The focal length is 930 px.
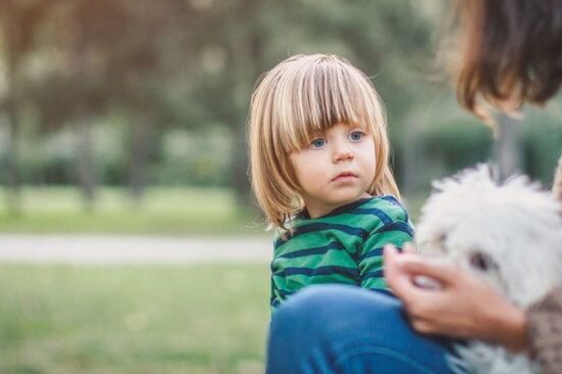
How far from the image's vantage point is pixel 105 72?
16.2 meters

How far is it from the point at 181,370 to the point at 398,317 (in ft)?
11.9

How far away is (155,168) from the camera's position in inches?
1568

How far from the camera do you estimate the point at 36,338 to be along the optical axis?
6.05 meters

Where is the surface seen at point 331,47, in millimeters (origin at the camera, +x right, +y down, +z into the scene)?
(779, -2169, 14356)

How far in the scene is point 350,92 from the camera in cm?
244

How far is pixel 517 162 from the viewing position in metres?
21.5

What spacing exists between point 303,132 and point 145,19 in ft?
45.4

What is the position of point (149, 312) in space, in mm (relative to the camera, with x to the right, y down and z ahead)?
(-1004, 960, 7139)

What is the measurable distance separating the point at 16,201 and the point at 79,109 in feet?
17.6

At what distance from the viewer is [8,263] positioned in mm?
10083

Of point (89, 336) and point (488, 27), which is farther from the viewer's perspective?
point (89, 336)

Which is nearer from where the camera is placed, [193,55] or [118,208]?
[193,55]

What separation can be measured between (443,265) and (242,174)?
1571 centimetres

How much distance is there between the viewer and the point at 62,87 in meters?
16.7

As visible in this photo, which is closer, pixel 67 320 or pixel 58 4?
pixel 67 320

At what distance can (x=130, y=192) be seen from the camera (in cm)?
2813

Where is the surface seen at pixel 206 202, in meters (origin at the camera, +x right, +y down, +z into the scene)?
(-2.20, 0.47, 27.40)

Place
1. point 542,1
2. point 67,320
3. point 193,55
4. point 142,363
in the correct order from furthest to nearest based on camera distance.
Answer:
point 193,55, point 67,320, point 142,363, point 542,1

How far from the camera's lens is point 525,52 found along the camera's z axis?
1.53 metres

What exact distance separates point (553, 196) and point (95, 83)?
50.0 ft

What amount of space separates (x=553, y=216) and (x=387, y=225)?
750 millimetres

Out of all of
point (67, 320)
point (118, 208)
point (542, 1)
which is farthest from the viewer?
point (118, 208)
